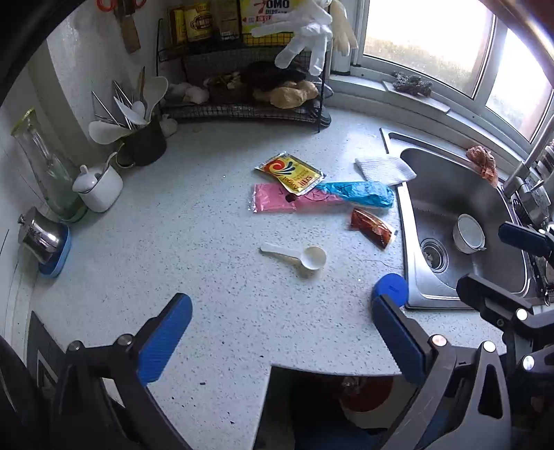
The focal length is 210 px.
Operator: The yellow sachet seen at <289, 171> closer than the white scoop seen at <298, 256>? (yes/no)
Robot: No
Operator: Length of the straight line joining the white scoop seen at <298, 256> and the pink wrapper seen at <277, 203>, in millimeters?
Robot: About 87mm apart.
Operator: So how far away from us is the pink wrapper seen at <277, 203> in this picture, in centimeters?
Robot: About 30.2cm.
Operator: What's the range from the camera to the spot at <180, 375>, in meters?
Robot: It's roughly 0.184m from the lens.
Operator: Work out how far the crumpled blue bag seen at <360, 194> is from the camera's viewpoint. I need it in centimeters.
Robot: It's 28.7cm away.
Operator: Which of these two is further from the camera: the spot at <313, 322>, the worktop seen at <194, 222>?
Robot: The farther one is the worktop seen at <194, 222>.
